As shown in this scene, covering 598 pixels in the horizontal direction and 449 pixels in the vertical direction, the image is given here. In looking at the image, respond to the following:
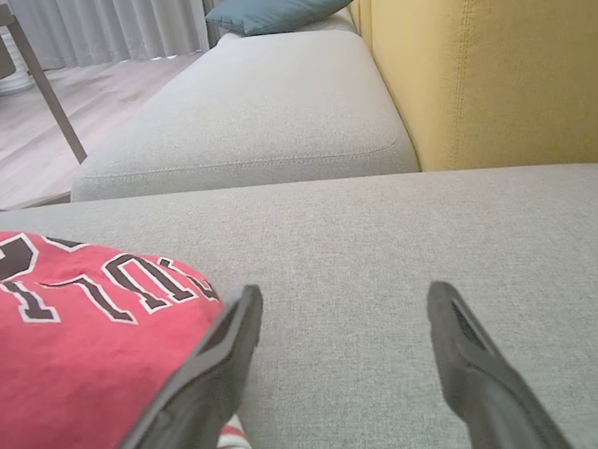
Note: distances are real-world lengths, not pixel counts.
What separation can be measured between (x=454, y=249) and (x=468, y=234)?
0.99 inches

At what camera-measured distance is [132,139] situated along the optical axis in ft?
2.34

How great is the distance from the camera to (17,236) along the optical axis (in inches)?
9.22

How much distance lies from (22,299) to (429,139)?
0.56 metres

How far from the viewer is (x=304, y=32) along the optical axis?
4.872 ft

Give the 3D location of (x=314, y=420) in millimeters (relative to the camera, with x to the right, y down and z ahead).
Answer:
(8, 101, 204)

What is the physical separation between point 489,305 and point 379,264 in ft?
0.27

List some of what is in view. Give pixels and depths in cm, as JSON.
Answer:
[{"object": "yellow backrest", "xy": [530, 39], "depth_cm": 46.3}, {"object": "jersey", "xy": [13, 322], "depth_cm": 15.3}]

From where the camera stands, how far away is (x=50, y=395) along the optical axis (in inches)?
5.50

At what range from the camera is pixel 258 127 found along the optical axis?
68.3 centimetres

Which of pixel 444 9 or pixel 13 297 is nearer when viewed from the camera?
pixel 13 297

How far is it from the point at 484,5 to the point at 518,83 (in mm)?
98

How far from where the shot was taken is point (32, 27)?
12.065ft

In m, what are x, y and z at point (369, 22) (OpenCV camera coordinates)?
(0.259, -0.736, 1.553)

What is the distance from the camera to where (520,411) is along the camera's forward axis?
64 mm

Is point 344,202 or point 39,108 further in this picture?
point 39,108

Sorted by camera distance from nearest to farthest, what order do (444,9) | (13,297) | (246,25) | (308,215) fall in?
(13,297), (308,215), (444,9), (246,25)

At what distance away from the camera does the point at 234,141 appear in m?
0.66
